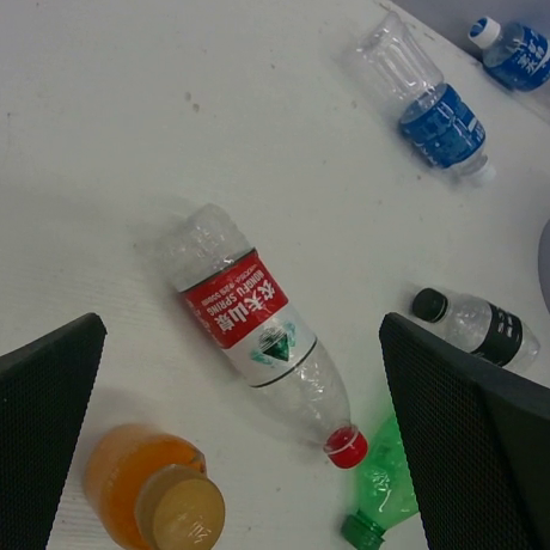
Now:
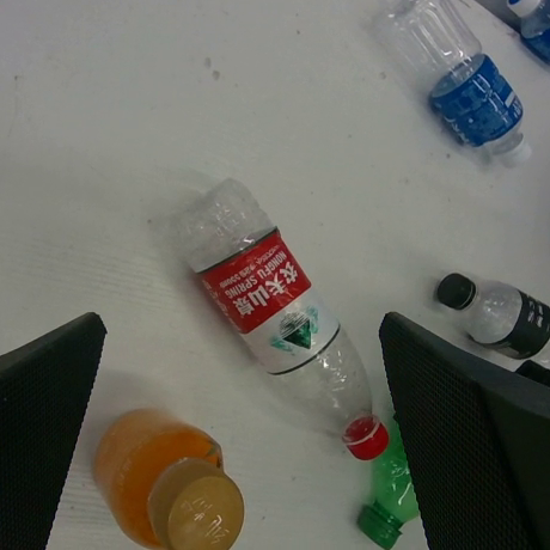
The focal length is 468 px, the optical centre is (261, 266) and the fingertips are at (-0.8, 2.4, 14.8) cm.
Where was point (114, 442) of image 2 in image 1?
[103, 455]
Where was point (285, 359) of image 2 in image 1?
[265, 372]
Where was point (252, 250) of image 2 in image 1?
[231, 270]
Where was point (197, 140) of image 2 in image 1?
[179, 168]
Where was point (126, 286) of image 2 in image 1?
[113, 306]
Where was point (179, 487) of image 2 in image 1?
[164, 489]
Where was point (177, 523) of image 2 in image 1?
[162, 523]
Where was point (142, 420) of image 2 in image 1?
[130, 432]
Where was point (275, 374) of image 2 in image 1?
[257, 387]
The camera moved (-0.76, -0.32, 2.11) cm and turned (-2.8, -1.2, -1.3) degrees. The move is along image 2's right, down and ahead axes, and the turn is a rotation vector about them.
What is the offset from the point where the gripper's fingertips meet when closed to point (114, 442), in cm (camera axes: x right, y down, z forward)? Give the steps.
In image 1: (103, 455)
Lens distortion: small
Without the rotation = (103, 455) rotated by (2.8, 1.2, 1.3) degrees = (113, 424)
Disparity in y = 424 - 442 = -18 px
Pixels from centre = 424 - 266 = 158 px
Depth = (focal length * move down - pixels from centre * move ahead) / disparity = (468 * (-0.32) - 158 * 2.11) / (-18) = (-149.76 - 333.38) / (-18) = -483.14 / (-18) = 26.8 cm
Right of the camera = (x - centre x) * depth / focal length = (114 - 261) * 26.8 / 468 = -8.4 cm
Down from the camera = (y - centre y) * depth / focal length = (442 - 266) * 26.8 / 468 = 10.1 cm
Offset = (right, down, depth) - fingertips = (-8.4, 10.1, 26.8) - (-0.8, 2.4, 14.8) = (-7.6, 7.7, 12.0) cm
Would closing now pinch that exact spot? no
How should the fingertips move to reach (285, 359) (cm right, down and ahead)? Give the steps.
In image 1: (265, 372)
Lens distortion: small
Without the rotation = (265, 372) rotated by (2.8, 1.2, 1.3) degrees = (273, 348)
Disparity in x = 273 - 285 = -12 px
Pixels from centre = 273 - 261 = 12 px
Depth = (focal length * move right - pixels from centre * move ahead) / disparity = (468 * (-0.76) - 12 * 2.11) / (-12) = (-355.68 - 25.32) / (-12) = -381 / (-12) = 31.8 cm
Right of the camera = (x - centre x) * depth / focal length = (285 - 261) * 31.8 / 468 = 1.6 cm
Down from the camera = (y - centre y) * depth / focal length = (359 - 266) * 31.8 / 468 = 6.3 cm
Offset = (right, down, depth) - fingertips = (1.6, 6.3, 31.8) - (-0.8, 2.4, 14.8) = (2.4, 3.9, 17.0) cm
Would closing now pinch that exact spot? no
